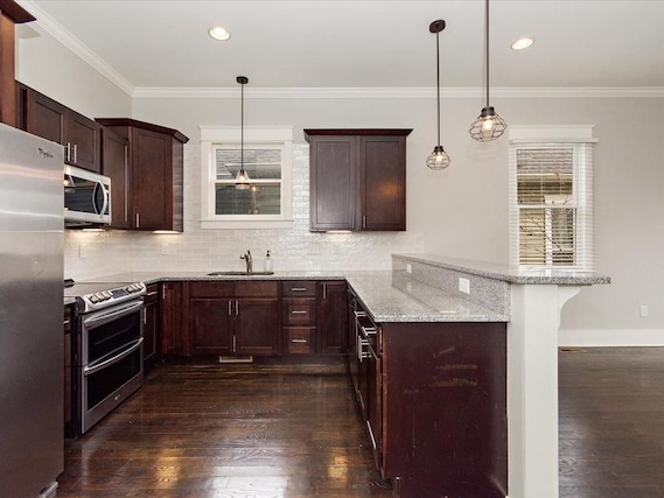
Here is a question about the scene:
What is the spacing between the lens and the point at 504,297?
1.73m

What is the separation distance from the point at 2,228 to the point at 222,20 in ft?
7.94

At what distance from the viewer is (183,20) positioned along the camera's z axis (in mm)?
2910

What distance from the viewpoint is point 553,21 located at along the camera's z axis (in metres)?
3.07

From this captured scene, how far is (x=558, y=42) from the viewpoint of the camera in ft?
11.1

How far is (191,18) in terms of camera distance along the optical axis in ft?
9.47

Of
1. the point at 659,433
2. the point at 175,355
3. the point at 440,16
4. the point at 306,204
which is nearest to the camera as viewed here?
the point at 659,433

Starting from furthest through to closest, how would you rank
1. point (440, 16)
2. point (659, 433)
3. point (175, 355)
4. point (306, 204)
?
point (306, 204) → point (175, 355) → point (440, 16) → point (659, 433)

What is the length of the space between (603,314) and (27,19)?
5752 millimetres

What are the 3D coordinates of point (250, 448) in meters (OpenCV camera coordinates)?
(-0.49, 1.20, 2.15)

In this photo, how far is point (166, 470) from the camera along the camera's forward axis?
6.38ft

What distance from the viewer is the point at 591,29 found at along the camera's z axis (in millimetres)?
3206

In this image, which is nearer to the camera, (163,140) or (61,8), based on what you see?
(61,8)

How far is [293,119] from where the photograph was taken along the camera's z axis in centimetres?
427

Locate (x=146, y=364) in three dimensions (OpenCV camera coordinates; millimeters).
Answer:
(-1721, 1068, 3277)

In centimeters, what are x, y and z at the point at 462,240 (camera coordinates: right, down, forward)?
(155, -10, 439)

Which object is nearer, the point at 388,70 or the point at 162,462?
the point at 162,462

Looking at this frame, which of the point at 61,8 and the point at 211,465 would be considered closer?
the point at 211,465

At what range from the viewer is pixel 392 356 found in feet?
5.53

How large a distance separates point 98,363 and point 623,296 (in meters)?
5.41

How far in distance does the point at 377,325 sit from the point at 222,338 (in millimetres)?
2305

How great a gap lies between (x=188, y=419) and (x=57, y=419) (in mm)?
934

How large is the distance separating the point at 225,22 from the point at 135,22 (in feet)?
2.44
